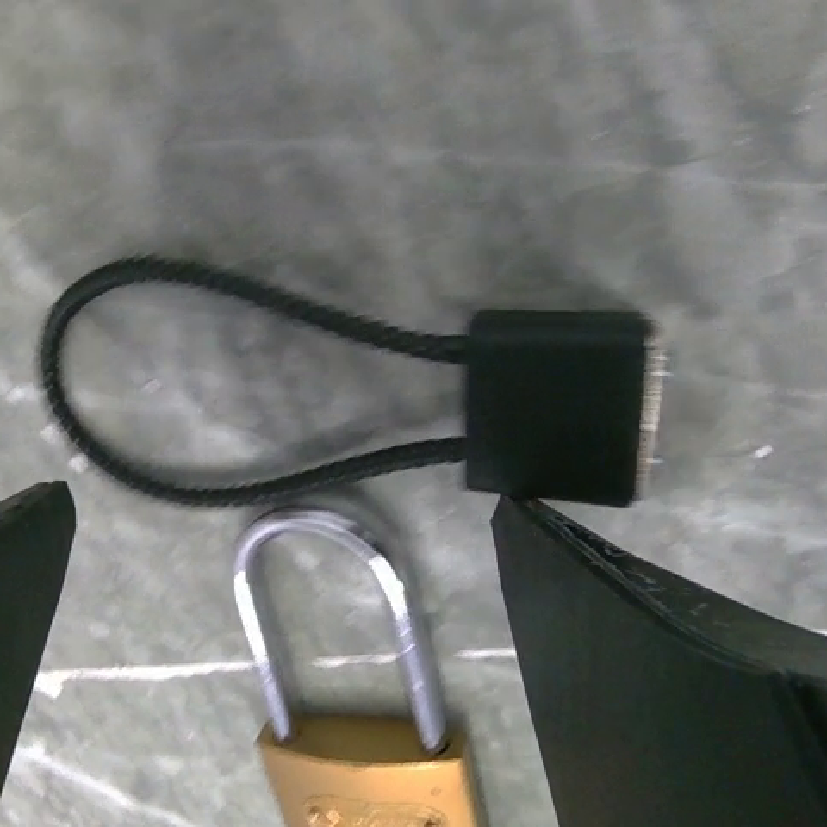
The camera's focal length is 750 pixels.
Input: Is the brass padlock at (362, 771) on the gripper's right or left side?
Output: right
